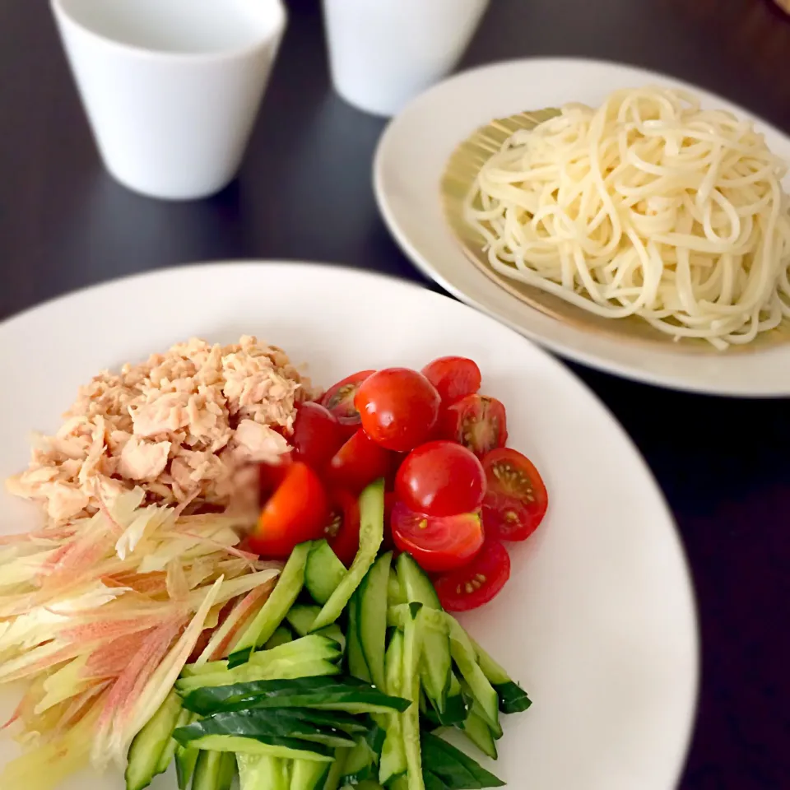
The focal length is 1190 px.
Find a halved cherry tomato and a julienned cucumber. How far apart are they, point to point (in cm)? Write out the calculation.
Halved cherry tomato: at (291, 513), depth: about 32.4 cm
Julienned cucumber: at (430, 638), depth: about 30.1 cm
Difference in the image plane: about 4.7 cm
Depth difference = 32.4 - 30.1 = 2.3 cm
Straight-line distance = sqrt(difference in the image plane^2 + depth difference^2) = sqrt(4.7^2 + 2.3^2) = 5.2 cm
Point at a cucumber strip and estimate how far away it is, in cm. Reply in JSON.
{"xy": [295, 695], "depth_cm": 28.7}
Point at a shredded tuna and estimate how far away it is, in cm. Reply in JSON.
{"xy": [168, 430], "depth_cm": 32.8}
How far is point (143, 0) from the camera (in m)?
0.42
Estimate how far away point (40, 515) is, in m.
0.33
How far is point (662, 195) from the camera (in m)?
0.43
